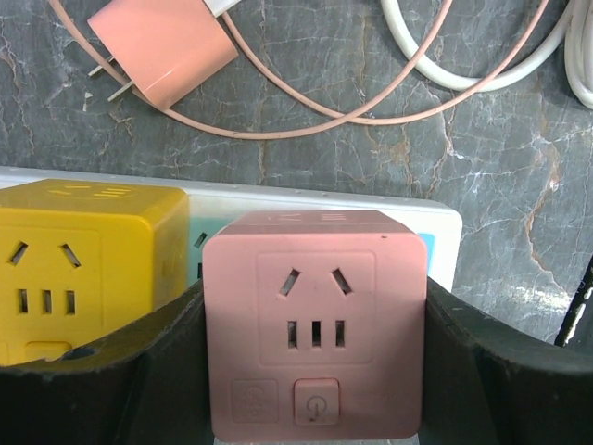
From point 340,402, how far is point 190,92? (Unit: cm) 15.4
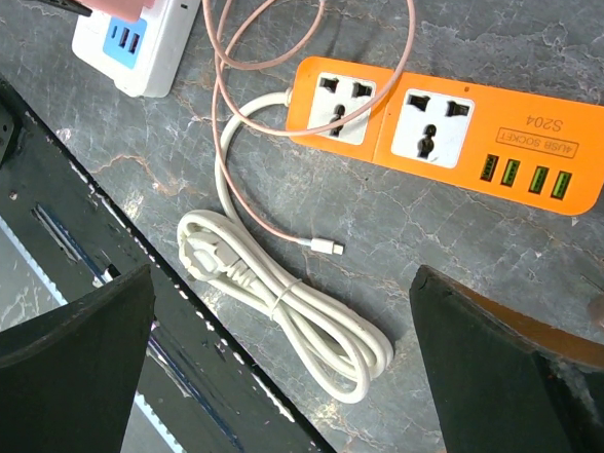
From point 43,284, how far is point 389,139? (Unit: cm) 37.4
